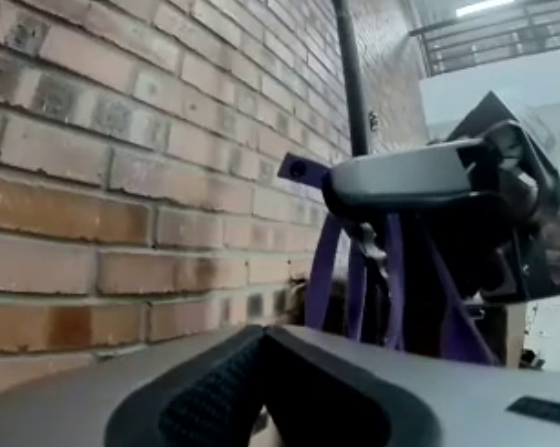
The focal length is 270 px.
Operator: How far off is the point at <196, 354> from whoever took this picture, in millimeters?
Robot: The point at <196, 354> sits about 89 millimeters away.
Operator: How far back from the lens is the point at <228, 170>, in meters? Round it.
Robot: Maybe 0.44 meters.
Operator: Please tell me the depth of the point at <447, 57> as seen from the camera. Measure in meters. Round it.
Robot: 3.16 meters, roughly.
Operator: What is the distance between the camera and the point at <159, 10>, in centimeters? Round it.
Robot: The camera is 32 centimeters from the point at <159, 10>.
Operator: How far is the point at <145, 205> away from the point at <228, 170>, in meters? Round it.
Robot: Straight line: 0.16 meters.
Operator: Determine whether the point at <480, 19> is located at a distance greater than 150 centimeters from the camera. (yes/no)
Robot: yes
